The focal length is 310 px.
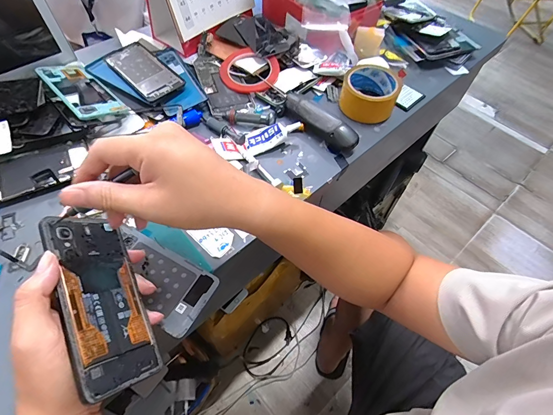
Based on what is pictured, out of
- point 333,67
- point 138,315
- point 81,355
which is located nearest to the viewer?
point 81,355

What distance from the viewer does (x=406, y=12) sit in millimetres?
711

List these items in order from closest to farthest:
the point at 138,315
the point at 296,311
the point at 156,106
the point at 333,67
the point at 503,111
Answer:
the point at 138,315 → the point at 156,106 → the point at 333,67 → the point at 296,311 → the point at 503,111

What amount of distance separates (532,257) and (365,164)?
721 millimetres

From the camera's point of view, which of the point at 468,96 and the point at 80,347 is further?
the point at 468,96

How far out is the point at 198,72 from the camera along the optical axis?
0.571 metres

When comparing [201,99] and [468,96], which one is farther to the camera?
[468,96]

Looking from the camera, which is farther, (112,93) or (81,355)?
(112,93)

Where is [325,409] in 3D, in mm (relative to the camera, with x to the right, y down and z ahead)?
(142, 589, 915)

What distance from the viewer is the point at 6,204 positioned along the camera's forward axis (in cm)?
41.3

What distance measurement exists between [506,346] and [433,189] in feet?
4.060

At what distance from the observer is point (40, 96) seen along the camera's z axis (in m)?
0.463

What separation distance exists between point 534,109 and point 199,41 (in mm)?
1894

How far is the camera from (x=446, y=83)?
0.612 m

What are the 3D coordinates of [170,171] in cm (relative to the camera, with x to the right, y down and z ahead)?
(-7.9, -2.7, 23.2)

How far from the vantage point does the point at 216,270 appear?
37.8 cm

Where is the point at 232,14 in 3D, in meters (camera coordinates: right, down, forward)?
(-0.091, -0.397, 0.644)

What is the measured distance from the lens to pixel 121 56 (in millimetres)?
561

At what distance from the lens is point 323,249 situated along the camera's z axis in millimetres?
316

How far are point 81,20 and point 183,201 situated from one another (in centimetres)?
90.8

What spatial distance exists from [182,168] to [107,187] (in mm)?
64

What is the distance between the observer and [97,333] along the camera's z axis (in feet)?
0.861

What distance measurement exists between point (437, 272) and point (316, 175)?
0.679ft
